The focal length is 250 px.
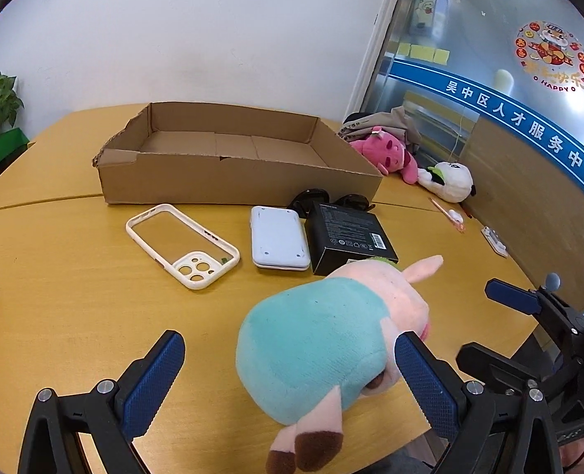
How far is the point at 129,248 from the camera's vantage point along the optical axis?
243 millimetres

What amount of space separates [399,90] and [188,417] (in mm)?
1312

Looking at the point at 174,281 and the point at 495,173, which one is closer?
the point at 174,281

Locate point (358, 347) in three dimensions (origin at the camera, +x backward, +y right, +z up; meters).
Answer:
(-0.121, 0.035, -0.058)

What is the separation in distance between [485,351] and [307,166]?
11.53 inches

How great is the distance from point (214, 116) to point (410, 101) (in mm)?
865

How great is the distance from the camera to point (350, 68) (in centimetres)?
99.1

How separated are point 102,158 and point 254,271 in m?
0.234

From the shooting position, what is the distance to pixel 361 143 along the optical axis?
2.314ft

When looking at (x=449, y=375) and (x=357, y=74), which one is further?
(x=357, y=74)

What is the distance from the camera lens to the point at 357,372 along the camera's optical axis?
0.113 m

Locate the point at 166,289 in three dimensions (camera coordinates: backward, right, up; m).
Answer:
(-0.218, -0.121, -0.049)

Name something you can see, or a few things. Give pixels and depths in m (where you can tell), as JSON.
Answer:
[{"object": "clear phone case", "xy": [183, 246]}, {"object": "pink pen", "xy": [447, 215], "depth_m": 0.576}, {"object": "black box", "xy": [347, 235], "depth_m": 0.294}, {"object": "pink plush", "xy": [388, 153], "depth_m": 0.624}, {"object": "open empty cardboard box", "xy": [227, 180], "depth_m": 0.314}, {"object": "teal shirt", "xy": [319, 336], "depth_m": 0.124}]

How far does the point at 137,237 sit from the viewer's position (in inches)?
9.88

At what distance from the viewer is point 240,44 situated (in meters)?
0.796

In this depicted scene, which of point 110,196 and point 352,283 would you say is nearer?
point 352,283

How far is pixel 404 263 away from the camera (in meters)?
0.353

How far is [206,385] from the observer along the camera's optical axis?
0.524 ft
